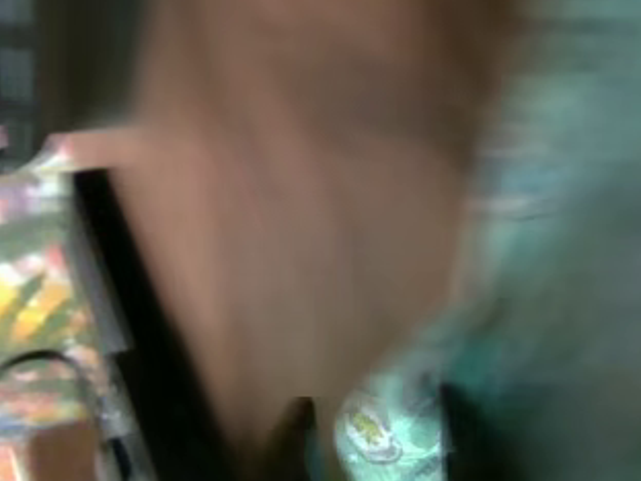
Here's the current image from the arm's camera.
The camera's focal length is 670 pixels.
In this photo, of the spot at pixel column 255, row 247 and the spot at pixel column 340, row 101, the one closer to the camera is the spot at pixel column 340, row 101.
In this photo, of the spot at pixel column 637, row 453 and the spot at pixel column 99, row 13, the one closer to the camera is the spot at pixel column 637, row 453.
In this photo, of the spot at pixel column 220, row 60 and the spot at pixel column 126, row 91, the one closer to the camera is the spot at pixel column 220, row 60.
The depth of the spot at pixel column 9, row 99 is 0.241 m.
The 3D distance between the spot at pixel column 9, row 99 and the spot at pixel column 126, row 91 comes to 0.047 m.
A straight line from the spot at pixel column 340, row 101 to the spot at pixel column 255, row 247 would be 0.067 m long.
